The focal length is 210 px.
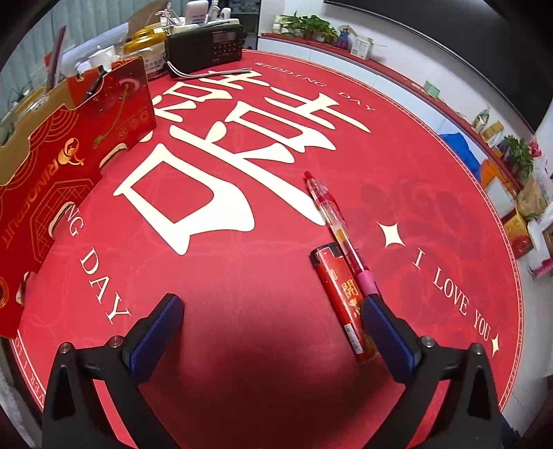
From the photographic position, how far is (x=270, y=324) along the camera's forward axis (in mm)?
113

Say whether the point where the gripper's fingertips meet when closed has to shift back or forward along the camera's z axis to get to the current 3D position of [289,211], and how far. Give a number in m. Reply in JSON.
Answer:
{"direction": "forward", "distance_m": 0.020}

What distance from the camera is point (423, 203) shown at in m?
0.174

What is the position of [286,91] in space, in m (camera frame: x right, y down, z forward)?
(0.021, -0.205, 0.252)

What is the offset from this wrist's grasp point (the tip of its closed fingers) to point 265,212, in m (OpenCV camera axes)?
(-0.004, -0.051, 0.018)

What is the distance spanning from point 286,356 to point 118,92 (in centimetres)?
24.2

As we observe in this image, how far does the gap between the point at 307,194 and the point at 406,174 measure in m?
0.130

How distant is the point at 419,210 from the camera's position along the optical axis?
169mm

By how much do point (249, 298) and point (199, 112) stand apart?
215 mm

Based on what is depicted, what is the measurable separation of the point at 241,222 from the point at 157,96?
0.266m

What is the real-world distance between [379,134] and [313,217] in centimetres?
17.7

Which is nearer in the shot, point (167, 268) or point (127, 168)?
point (167, 268)

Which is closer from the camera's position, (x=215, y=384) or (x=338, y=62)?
(x=215, y=384)

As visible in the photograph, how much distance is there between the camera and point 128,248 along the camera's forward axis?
0.124m

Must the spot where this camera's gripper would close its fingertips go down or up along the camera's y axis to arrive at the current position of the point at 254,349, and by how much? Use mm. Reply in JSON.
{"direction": "down", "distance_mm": 28}

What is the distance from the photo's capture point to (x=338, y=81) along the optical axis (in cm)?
31.0

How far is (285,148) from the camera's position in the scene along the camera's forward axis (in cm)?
18.4

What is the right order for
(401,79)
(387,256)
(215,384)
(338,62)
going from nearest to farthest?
1. (215,384)
2. (387,256)
3. (401,79)
4. (338,62)

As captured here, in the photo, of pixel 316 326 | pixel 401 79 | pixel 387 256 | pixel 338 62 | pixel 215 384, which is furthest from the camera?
pixel 338 62

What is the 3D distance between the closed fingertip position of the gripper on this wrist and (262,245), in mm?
30

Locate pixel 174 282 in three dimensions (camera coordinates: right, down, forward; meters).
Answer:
(-0.059, 0.028, 0.118)

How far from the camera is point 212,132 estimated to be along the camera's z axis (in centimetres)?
18.9

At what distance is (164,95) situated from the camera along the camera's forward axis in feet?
0.765

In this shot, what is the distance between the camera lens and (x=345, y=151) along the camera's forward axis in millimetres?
193

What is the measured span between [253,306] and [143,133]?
0.678 feet

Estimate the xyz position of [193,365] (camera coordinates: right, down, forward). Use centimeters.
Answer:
(-4.3, 7.2, 9.6)

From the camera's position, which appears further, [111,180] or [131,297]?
[111,180]
